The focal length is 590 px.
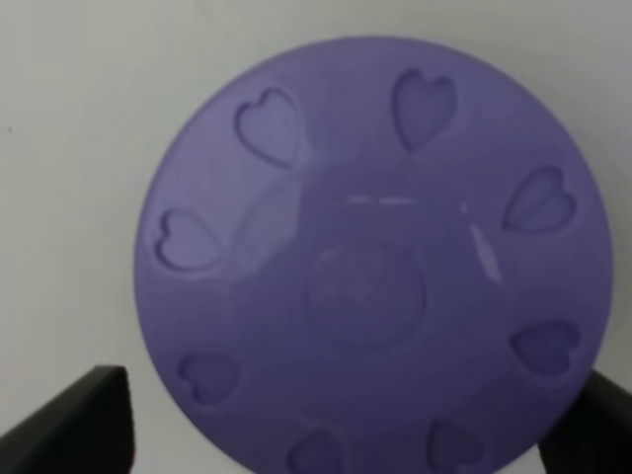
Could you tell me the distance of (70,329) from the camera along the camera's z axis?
160 millimetres

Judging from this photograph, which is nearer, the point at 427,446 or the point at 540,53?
the point at 427,446

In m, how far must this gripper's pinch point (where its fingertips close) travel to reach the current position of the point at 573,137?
0.082

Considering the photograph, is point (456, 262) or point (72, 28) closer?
point (456, 262)

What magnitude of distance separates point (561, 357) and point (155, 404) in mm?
110

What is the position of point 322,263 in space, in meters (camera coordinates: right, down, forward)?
(0.001, 0.004, 0.096)

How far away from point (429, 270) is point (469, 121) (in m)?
0.024

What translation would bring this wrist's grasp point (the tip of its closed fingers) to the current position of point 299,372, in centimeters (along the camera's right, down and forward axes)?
(-0.7, -0.9, -2.0)

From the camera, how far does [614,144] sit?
0.141 meters

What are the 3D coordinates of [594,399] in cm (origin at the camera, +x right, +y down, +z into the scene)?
(4.5, 2.6, 9.7)

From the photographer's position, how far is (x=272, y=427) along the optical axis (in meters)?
0.102

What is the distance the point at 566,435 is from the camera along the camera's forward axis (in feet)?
0.340

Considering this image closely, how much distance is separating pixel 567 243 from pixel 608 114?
0.062 metres

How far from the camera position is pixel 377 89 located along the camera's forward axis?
9.2 centimetres

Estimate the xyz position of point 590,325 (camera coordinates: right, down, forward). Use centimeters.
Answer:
(4.4, 1.3, 9.6)

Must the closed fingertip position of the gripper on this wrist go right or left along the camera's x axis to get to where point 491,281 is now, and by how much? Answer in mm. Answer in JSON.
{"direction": "right", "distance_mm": 24}

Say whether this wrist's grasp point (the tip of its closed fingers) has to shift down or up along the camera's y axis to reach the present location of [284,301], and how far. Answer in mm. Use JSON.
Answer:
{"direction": "up", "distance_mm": 21}

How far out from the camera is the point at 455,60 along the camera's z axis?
91 millimetres

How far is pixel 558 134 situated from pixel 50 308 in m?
0.131

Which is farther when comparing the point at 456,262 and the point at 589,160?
the point at 589,160

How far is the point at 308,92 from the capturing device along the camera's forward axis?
0.303 feet

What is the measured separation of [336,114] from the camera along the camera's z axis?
3.65 inches

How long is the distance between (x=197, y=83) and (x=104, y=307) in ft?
0.208

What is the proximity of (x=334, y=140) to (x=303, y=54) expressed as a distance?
0.014 metres

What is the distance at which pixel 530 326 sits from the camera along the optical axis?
96 mm
